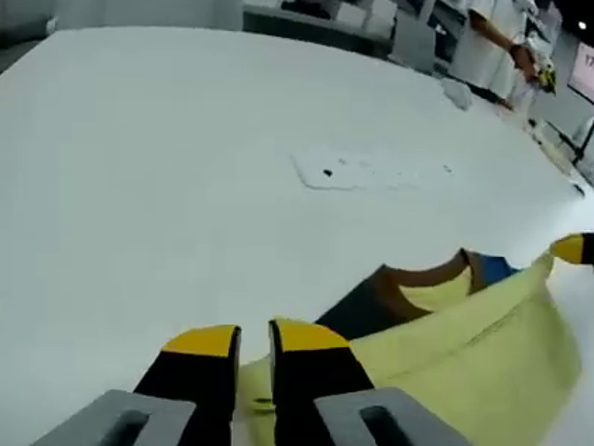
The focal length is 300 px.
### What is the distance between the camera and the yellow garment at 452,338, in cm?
20.0

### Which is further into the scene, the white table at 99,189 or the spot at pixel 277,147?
spot at pixel 277,147

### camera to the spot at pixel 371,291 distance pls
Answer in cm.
21.4

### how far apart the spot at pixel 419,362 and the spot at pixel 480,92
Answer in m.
1.540

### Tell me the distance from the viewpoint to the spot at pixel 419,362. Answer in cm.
18.0

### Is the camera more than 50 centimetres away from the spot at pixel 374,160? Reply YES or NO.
NO

